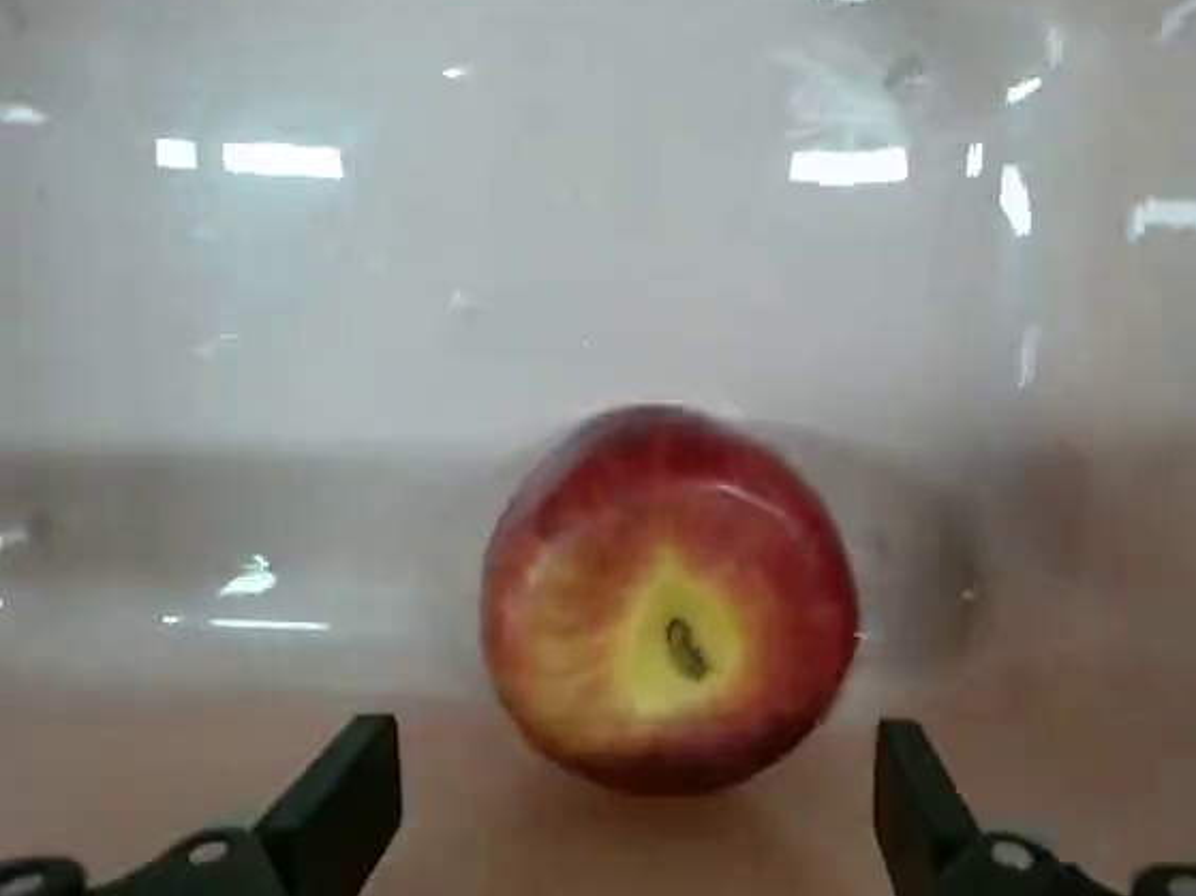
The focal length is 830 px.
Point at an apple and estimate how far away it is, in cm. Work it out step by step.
Pixel: (670, 601)
Endpoints: (498, 522), (835, 691)
Size in pixels = √((835 − 498)² + (691 − 522)²) = 377 px
True size ≈ 6.7 cm
Depth = focal length × true size ÷ size in pixels = 830 × 6.7 ÷ 377 = 14.8 cm
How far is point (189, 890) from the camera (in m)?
0.091
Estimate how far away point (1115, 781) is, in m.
0.220
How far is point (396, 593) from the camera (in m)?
0.203
